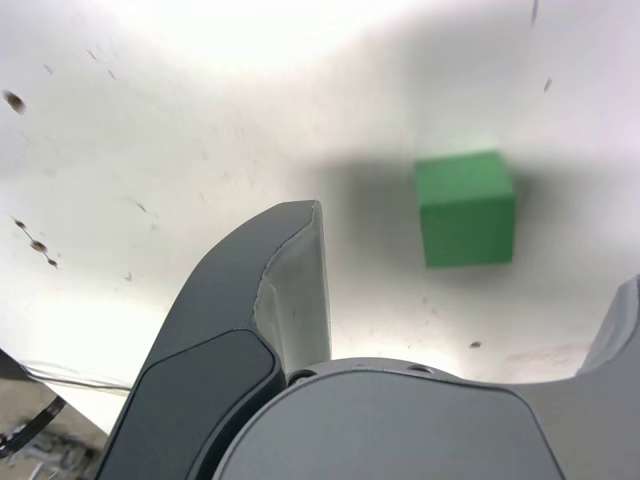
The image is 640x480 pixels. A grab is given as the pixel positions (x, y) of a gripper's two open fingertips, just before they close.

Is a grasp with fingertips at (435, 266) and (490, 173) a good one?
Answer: No

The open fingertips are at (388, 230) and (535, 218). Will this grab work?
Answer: Yes

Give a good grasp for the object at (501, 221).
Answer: [[395, 204], [525, 190]]

